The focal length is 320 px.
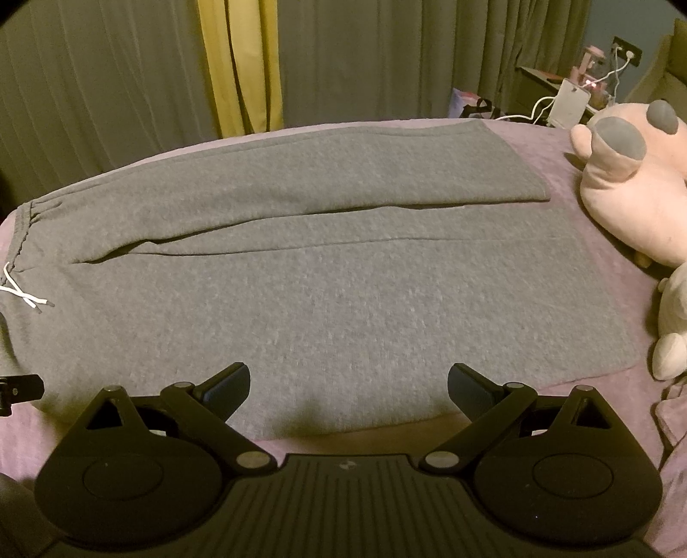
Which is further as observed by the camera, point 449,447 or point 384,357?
point 384,357

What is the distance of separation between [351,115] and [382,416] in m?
1.153

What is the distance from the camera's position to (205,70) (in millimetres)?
820

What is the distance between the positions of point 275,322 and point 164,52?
3.747 feet

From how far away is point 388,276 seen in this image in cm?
26.0

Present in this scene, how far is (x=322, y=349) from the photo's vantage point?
0.712 ft

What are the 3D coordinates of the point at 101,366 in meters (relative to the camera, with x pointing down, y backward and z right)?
(0.053, -0.188, -0.189)

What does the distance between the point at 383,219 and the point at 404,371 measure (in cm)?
15.2

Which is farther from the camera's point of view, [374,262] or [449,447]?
[374,262]

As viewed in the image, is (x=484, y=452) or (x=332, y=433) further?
(x=332, y=433)

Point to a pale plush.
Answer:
(674, 326)

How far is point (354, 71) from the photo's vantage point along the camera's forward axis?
935 mm

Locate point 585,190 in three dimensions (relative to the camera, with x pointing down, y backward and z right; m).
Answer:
(-0.155, -0.356, 0.347)

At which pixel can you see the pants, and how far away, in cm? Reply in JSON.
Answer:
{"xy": [344, 292], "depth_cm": 24.6}

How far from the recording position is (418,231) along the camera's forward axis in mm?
295

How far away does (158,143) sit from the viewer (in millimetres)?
979

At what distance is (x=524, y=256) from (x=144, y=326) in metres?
0.352

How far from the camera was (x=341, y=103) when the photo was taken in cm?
102.3

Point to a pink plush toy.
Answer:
[631,189]

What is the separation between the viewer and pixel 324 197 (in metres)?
0.312
